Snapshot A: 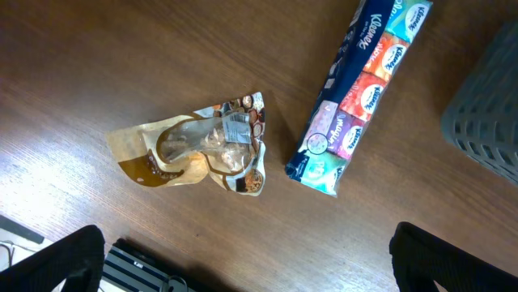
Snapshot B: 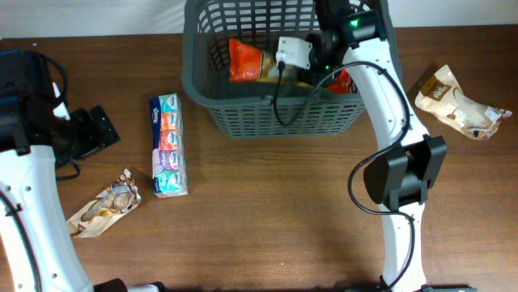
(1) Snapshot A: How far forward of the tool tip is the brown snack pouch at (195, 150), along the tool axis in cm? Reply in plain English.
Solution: The forward distance from the fingertips along the gripper's axis to the brown snack pouch at (195, 150) is 24.2cm.
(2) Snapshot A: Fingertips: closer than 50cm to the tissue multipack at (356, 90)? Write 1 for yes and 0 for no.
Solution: 1
